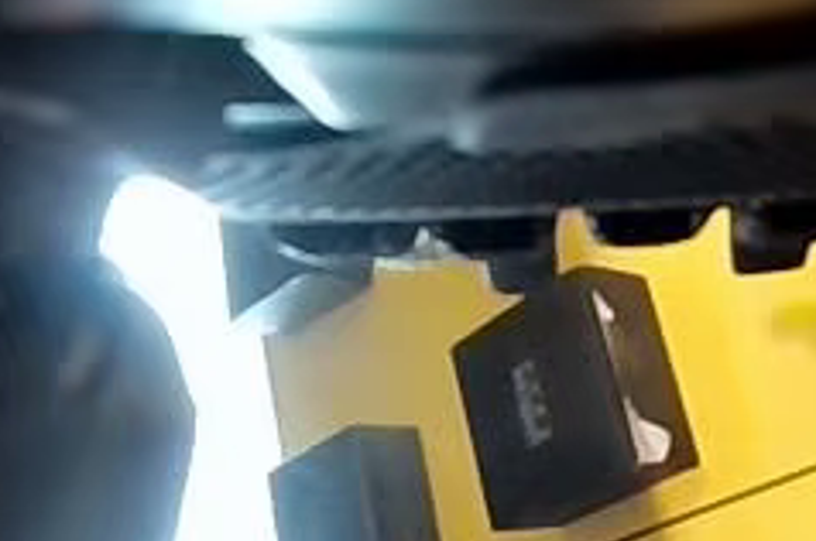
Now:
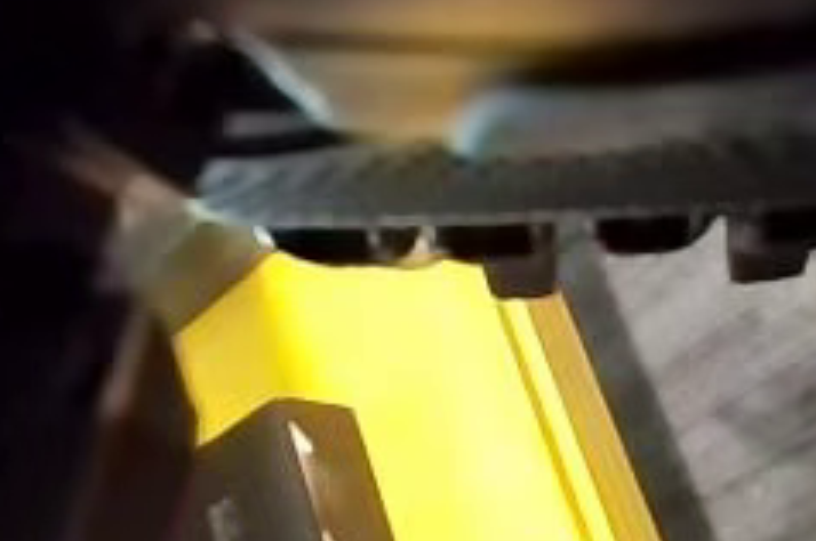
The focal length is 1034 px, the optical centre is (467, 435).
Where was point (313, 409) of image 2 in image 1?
[614, 278]
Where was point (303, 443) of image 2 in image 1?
[605, 310]
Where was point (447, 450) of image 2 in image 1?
[747, 322]
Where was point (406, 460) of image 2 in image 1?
[703, 331]
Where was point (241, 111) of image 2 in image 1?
on the gripper
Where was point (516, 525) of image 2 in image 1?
out of view
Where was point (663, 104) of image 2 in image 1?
on the gripper
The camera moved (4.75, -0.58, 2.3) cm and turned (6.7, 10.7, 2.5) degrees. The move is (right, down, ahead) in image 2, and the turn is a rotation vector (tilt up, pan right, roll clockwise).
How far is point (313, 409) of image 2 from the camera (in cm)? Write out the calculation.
Match in image 1: (614, 278)
Lens distortion: small
Without the rotation = (614, 278) rotated by (-6.7, -10.7, -2.5) degrees = (415, 399)
Disparity in x = 415 - 313 = 102 px
Pixels from centre = 415 - 467 = -52 px
Depth = (focal length × move right - pixels from centre × move ahead) / disparity = (1034 × 4.75 - (-52) × 2.3) / 102 = (4911.5 - (-119.6)) / 102 = 5031.1 / 102 = 49.3 cm
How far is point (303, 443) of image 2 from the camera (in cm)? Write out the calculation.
Match in image 1: (605, 310)
Lens distortion: small
Without the rotation = (605, 310) rotated by (-6.7, -10.7, -2.5) degrees = (408, 431)
Disparity in x = 408 - 303 = 105 px
Pixels from centre = 408 - 467 = -59 px
Depth = (focal length × move right - pixels from centre × move ahead) / disparity = (1034 × 4.75 - (-59) × 2.3) / 105 = (4911.5 - (-135.7)) / 105 = 5047.2 / 105 = 48.1 cm
